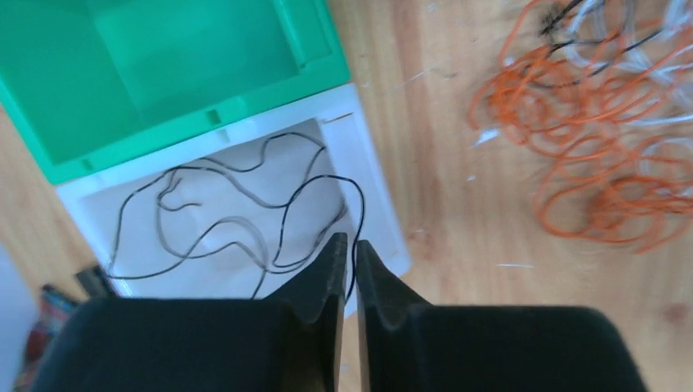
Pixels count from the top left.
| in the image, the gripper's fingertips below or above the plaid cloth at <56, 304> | above |
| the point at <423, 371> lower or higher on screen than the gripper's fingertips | lower |
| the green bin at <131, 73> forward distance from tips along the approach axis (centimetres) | 14.6 |
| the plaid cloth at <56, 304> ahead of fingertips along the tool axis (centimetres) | 6.1 |
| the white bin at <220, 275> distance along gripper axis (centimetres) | 4.7 |
